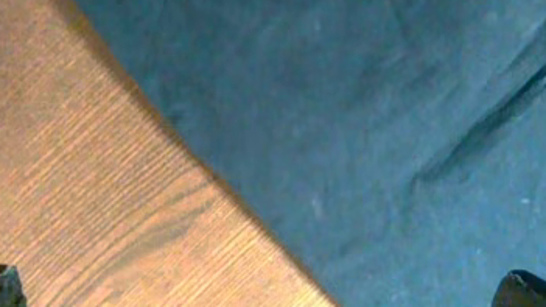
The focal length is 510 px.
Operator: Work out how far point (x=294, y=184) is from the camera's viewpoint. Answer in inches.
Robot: 9.5 inches
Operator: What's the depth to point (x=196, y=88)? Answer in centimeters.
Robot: 22.3 centimeters
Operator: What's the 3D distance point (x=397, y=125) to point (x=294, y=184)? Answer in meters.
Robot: 0.057 meters
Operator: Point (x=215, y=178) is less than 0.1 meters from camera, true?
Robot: no
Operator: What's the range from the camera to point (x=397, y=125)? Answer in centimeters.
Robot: 24.3 centimeters
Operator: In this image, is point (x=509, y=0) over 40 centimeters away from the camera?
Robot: no
